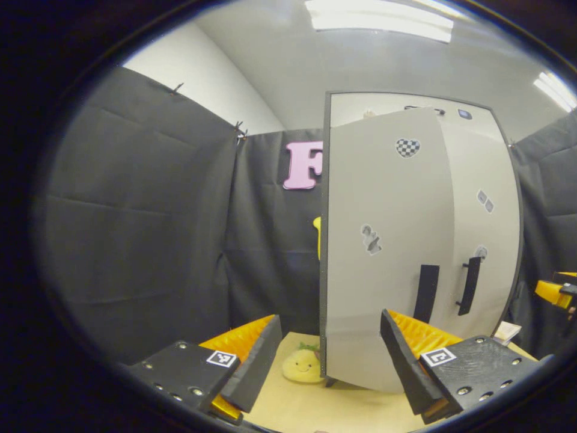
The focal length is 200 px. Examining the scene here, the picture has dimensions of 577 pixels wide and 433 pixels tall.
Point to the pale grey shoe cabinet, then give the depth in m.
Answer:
(384, 105), 0.406 m

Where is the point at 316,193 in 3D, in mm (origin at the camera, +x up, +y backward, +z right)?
(142, -1015, 148)

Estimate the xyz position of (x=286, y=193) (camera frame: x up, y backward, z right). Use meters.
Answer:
(0.142, -1.062, -0.010)

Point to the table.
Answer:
(301, 403)

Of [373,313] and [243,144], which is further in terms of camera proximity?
[243,144]

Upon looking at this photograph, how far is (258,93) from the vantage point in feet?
6.805

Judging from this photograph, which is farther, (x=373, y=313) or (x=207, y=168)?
(x=207, y=168)

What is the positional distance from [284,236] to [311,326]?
615mm

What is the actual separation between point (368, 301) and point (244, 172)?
1.051 meters

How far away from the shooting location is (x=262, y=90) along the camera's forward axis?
2.044 meters

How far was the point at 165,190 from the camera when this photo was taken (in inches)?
29.27

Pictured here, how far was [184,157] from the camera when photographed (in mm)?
841

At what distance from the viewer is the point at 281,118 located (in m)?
2.740

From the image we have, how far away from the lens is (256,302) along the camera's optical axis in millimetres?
1019

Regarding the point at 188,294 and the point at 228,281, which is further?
the point at 228,281

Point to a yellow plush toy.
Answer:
(301, 365)

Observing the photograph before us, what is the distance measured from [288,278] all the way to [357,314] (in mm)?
683

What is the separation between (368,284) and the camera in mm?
332

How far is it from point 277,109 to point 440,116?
2715 mm

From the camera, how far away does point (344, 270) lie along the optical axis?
37.2 centimetres
